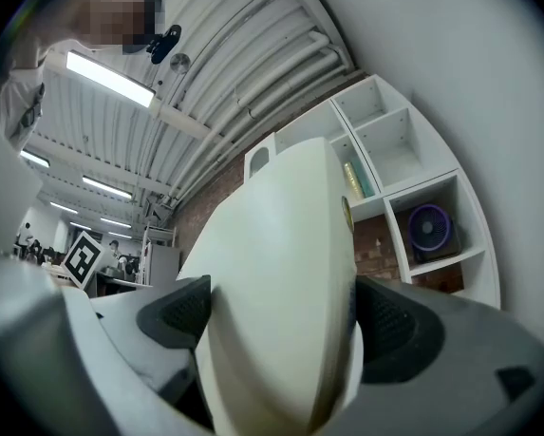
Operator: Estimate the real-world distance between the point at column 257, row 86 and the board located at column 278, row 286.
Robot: 157.7 centimeters.
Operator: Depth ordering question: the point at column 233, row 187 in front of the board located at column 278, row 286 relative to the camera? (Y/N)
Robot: N.
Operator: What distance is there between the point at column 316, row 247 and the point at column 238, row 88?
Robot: 203.3 centimeters.
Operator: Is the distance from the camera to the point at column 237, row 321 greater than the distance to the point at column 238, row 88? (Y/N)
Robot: N.
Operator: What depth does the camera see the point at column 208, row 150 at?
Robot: 187.4 centimeters.
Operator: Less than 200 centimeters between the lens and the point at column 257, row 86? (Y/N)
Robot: Y.
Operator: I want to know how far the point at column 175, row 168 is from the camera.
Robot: 263.7 centimeters.
